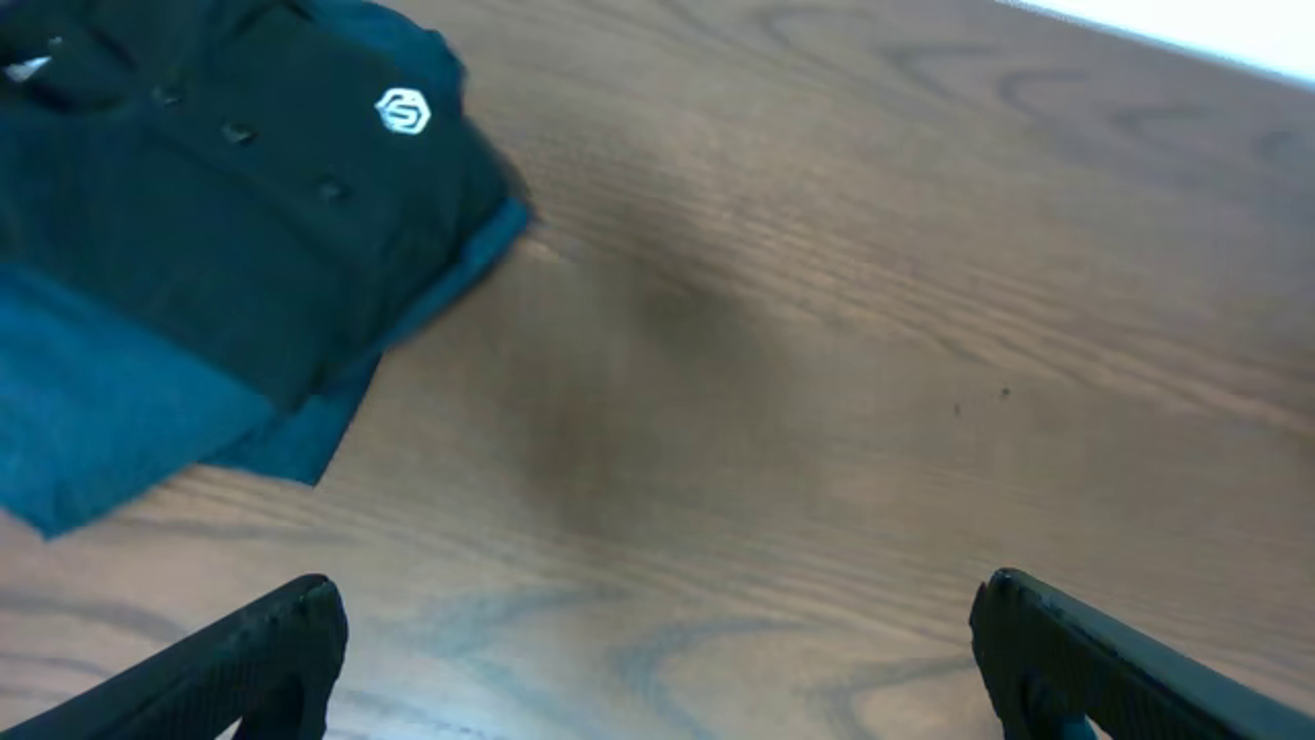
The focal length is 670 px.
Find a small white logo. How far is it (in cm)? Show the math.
Position in the image: (403, 109)
Edges: (379, 112), (430, 112)
Apparent size = 430 - 379 = 51 px
True size ~ 2.3 cm
Depth = focal length * true size / apparent size = 670 * 2.3 / 51 = 30.2 cm
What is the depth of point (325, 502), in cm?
34.6
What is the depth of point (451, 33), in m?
0.457
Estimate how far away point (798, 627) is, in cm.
36.4
